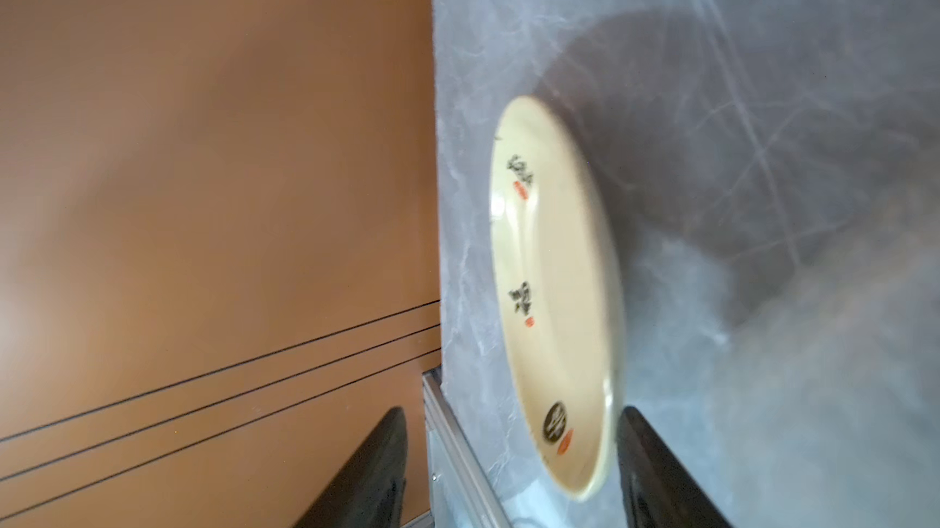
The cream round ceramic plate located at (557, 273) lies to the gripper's right.
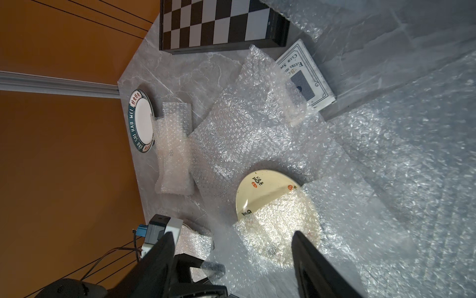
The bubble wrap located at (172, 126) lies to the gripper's left.
